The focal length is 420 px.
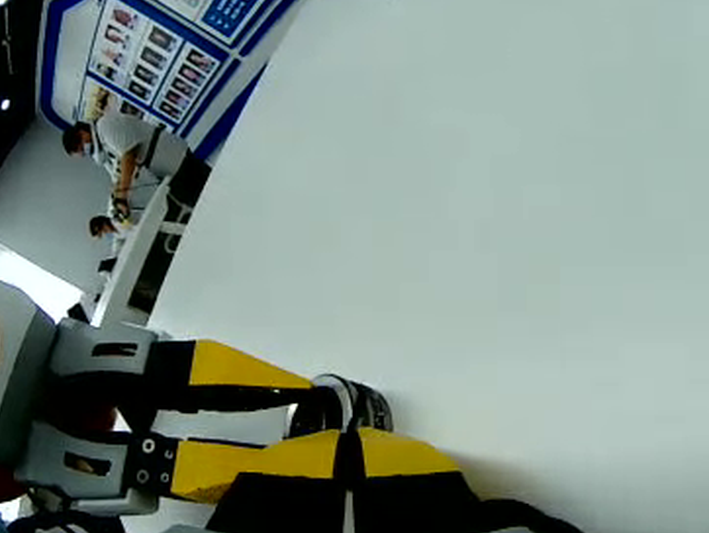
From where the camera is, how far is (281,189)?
1.137 feet

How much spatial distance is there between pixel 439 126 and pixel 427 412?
13.9 cm

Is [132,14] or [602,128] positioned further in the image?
[132,14]

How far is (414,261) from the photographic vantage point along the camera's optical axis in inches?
6.74

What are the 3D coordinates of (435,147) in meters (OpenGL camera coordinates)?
(0.040, 0.057, -0.194)

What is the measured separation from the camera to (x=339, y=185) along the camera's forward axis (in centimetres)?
26.1

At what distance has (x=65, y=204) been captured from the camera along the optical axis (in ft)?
12.139

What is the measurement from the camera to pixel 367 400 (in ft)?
0.452

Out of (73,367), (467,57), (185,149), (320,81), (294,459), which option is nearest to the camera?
(294,459)

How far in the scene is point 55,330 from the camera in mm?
161

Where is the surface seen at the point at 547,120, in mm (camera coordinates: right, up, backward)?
(75, 56, -142)

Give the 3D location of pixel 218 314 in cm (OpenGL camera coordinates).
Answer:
(-11.4, -4.1, -33.4)

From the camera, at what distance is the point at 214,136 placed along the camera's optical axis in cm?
335.0

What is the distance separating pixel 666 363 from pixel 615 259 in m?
0.034

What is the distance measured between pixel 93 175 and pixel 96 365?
4.758m

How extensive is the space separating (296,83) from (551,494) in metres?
0.536

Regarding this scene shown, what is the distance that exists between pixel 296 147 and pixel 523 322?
0.987 feet

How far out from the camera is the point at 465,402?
12.2cm

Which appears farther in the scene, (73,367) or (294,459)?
(73,367)

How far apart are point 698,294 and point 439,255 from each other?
99 millimetres

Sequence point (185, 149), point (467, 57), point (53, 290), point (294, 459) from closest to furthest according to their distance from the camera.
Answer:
point (294, 459) < point (467, 57) < point (185, 149) < point (53, 290)

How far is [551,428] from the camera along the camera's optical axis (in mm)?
96

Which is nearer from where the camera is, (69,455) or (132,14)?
(69,455)
